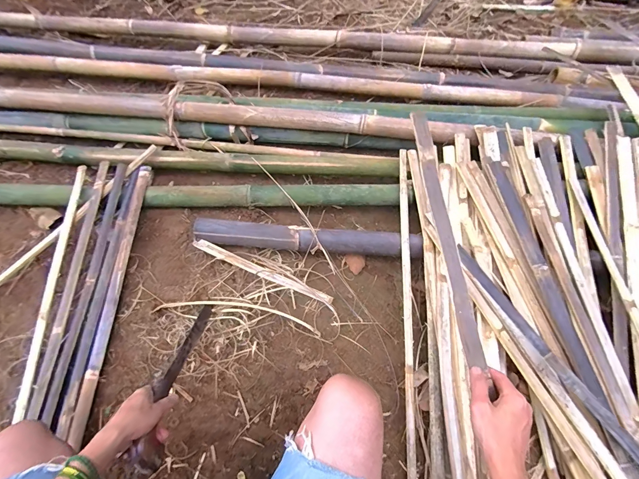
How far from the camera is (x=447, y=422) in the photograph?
67.6 centimetres

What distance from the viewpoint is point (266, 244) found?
87.9 centimetres

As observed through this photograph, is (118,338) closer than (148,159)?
Yes

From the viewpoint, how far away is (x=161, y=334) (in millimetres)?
804

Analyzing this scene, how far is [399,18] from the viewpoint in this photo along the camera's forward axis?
5.020 feet

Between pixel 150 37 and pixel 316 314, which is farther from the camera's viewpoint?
pixel 150 37

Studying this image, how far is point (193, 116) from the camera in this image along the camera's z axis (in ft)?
3.34

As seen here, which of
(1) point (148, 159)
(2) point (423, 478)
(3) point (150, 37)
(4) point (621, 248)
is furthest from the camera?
(3) point (150, 37)

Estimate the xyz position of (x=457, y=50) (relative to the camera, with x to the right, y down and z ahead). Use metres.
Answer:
(0.562, -0.768, 1.263)

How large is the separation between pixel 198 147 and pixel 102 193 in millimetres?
320

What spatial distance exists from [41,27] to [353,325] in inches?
74.76

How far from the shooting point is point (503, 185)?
83.7cm

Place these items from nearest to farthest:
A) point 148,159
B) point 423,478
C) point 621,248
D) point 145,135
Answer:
1. point 423,478
2. point 621,248
3. point 148,159
4. point 145,135

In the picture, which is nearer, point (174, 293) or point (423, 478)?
point (423, 478)

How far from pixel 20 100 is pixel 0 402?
0.96 metres

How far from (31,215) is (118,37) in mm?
923

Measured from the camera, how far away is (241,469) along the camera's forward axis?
68.2cm

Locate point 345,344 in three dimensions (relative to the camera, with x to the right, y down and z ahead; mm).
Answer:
(68, 271, 804)

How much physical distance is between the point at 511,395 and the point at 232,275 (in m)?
0.67

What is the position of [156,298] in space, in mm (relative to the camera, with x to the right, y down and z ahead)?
(-436, 158, 829)

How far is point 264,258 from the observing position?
892 millimetres

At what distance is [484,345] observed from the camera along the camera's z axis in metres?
0.74

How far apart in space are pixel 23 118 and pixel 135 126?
0.39 metres
